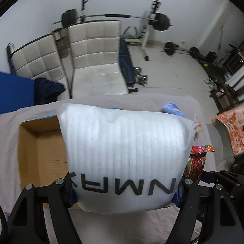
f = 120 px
Given 100 millimetres, is the white foam pouch near (126, 154) nearer the camera than that? True or false?
=> True
Given 800 millimetres, is the open cardboard box near (38, 150) nearer the camera than that? True or false?
=> True
Given 1000 millimetres, is the surface at (129, 37) nearer the camera than that? True or false?
=> False
Given 360 millimetres, is the surface at (35, 88) nearer the camera than that? True or false?
=> False
Given 100 millimetres, is the surface at (67, 184) nearer the camera than that? True or false?
=> True
Given 200 millimetres, is the surface at (103, 222) nearer the camera than that? True or false?
=> False
